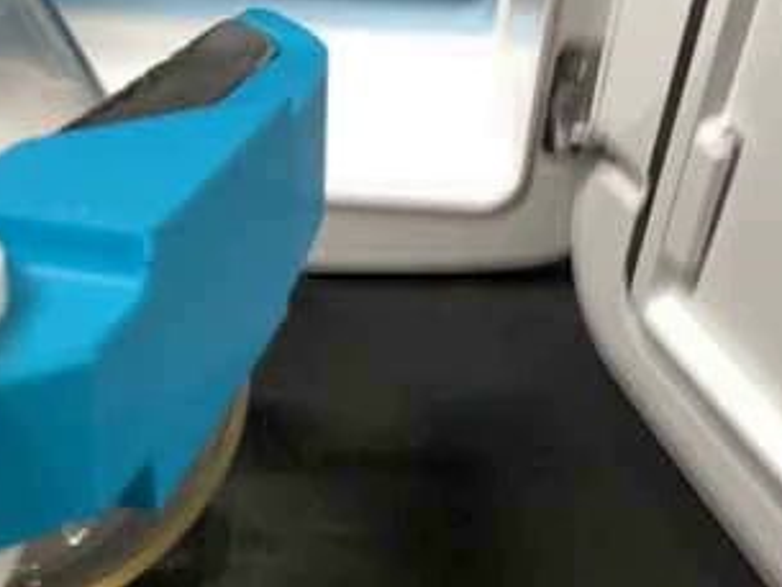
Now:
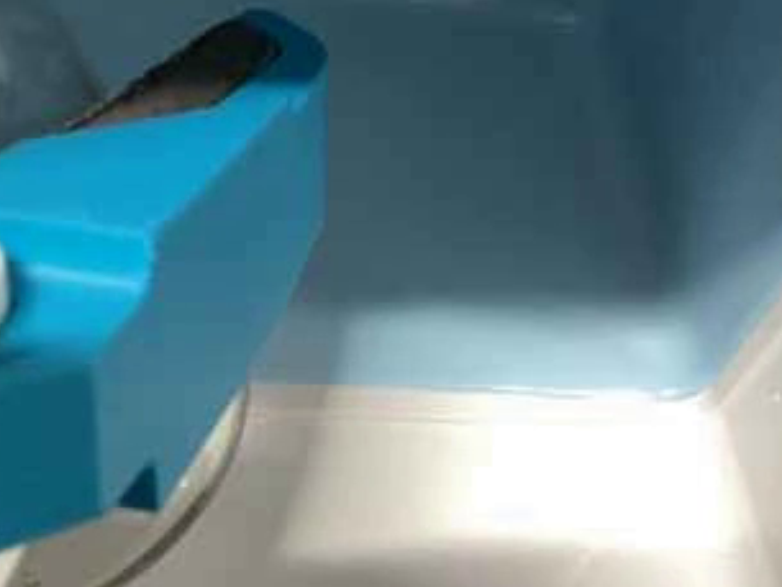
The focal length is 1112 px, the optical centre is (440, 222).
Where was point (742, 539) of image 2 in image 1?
[495, 91]
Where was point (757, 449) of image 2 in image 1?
[505, 34]
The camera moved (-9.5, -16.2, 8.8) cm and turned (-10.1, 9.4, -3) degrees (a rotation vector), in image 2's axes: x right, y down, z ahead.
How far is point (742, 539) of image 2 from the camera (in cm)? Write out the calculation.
In image 1: (495, 91)
Lens distortion: small
Without the rotation = (495, 91) rotated by (10.1, -9.4, 3) degrees = (323, -117)
Parallax in y = -117 − 539 = -656 px
Pixels from centre = -117 − 222 = -339 px
Depth = (focal length × move down − pixels from centre × move ahead) / parallax = (1112 × (-16.2) − (-339) × 8.8) / (-656) = (-18014.4 − (-2983.2)) / (-656) = -15031.2 / (-656) = 22.9 cm
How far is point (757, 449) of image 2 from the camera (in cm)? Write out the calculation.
In image 1: (505, 34)
Lens distortion: small
Without the rotation = (505, 34) rotated by (10.1, -9.4, 3) degrees = (336, -178)
Parallax in y = -178 − 449 = -627 px
Pixels from centre = -178 − 222 = -400 px
Depth = (focal length × move down − pixels from centre × move ahead) / parallax = (1112 × (-16.2) − (-400) × 8.8) / (-627) = (-18014.4 − (-3520)) / (-627) = -14494.4 / (-627) = 23.1 cm
